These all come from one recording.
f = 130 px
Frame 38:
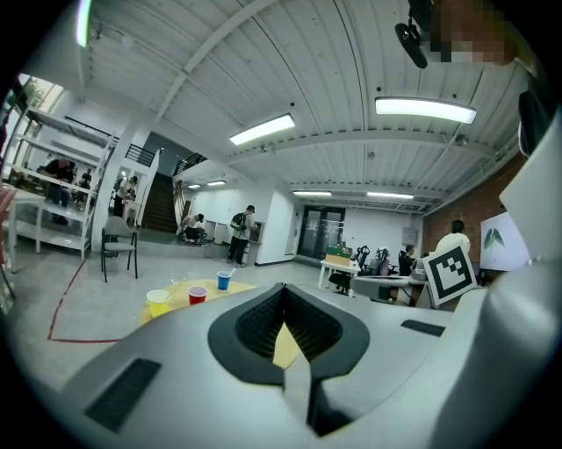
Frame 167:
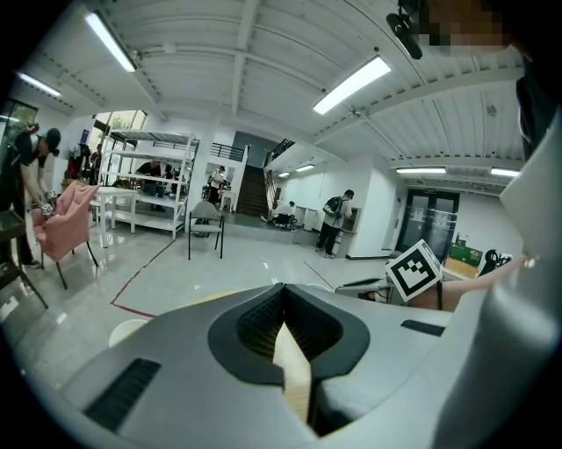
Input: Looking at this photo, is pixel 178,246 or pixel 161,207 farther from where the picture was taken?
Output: pixel 161,207
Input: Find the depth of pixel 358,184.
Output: 10.8 feet
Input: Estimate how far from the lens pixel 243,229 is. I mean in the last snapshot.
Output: 10.6 feet
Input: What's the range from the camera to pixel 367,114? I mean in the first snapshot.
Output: 4.8 feet
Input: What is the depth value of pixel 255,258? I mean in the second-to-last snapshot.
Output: 12.9 feet
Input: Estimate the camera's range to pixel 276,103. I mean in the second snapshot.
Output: 7.2 feet
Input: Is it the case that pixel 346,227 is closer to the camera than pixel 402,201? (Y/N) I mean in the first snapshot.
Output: N
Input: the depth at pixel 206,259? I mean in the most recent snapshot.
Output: 6.0 feet
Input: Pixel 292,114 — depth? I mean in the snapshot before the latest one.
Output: 6.1 feet
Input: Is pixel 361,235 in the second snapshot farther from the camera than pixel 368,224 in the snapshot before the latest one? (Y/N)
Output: N
